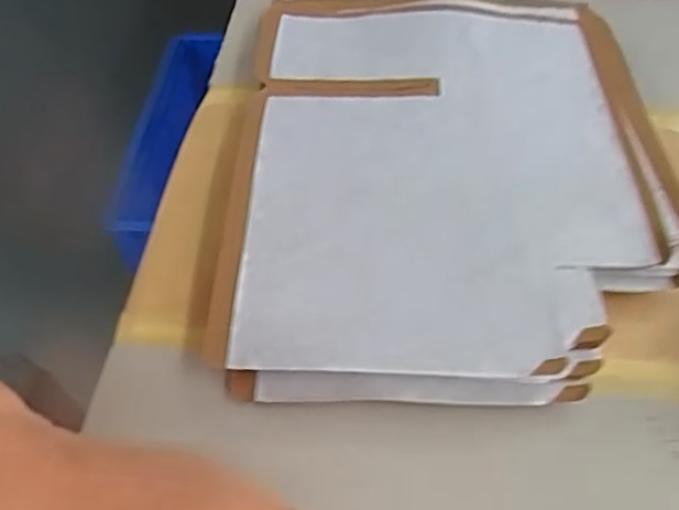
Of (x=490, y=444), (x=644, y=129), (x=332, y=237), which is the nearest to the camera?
(x=490, y=444)

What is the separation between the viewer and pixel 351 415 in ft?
0.927

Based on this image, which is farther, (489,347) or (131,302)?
(131,302)

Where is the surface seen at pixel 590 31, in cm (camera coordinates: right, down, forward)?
(14.8, -13.2, 41.8)

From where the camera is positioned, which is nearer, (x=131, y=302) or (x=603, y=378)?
(x=603, y=378)

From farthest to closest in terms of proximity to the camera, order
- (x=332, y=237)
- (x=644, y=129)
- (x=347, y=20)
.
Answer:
(x=347, y=20) → (x=644, y=129) → (x=332, y=237)

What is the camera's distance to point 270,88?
38.5 cm

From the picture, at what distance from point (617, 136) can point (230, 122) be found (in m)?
0.207

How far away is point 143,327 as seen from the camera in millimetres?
313

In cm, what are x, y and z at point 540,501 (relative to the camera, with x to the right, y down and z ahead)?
(7.4, 9.1, 26.2)

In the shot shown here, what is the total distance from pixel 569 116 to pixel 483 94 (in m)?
0.046

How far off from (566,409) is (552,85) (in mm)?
184

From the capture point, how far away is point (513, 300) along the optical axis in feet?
0.968

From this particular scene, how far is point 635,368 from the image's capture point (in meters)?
0.296

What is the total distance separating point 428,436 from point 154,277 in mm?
146

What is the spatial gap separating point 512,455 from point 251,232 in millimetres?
144

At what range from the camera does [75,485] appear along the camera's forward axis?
181 mm

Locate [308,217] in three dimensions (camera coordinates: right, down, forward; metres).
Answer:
(-0.014, -0.017, 0.323)

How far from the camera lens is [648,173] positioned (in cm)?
33.8

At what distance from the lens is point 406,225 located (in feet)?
1.048

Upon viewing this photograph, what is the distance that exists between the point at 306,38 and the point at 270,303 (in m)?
0.196

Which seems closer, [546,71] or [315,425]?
[315,425]

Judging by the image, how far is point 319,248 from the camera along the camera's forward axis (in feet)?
1.017
